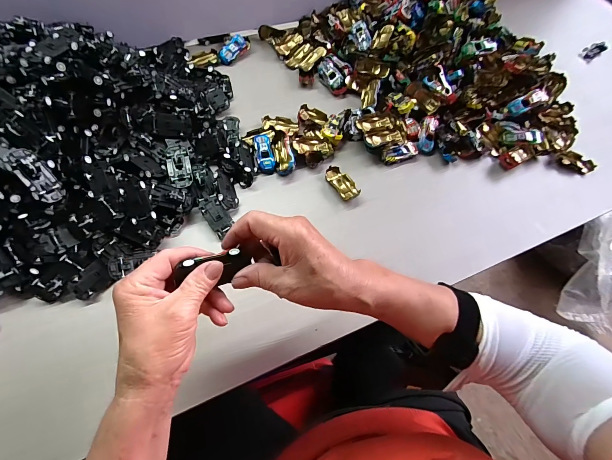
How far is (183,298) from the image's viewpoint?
0.241m

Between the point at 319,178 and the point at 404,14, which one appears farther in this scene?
the point at 404,14

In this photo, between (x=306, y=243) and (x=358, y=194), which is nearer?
(x=306, y=243)

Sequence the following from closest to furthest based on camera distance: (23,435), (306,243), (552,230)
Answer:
(306,243) → (23,435) → (552,230)

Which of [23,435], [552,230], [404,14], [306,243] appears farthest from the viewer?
[404,14]

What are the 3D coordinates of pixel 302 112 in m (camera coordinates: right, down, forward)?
(-0.007, -0.198, 0.516)

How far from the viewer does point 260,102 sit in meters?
0.541

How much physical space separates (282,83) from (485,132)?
375 millimetres

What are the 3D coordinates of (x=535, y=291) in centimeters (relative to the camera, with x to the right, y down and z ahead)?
(84.4, 22.5, 119.3)

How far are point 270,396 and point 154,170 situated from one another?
42.0 centimetres

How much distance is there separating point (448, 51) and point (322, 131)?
0.876 ft

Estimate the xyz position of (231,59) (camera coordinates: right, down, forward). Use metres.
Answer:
(-0.142, -0.321, 0.568)

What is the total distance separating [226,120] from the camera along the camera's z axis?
489 millimetres

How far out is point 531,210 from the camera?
1.687 feet

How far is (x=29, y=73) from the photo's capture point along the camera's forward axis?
351 millimetres

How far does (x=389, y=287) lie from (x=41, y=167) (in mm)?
400

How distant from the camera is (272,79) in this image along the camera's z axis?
0.577 metres

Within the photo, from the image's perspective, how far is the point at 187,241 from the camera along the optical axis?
16.41 inches

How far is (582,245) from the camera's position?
43.50 inches

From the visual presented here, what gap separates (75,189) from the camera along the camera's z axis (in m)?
0.392

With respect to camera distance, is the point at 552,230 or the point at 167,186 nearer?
the point at 167,186

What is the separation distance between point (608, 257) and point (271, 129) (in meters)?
1.193

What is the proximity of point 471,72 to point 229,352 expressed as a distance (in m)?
0.593
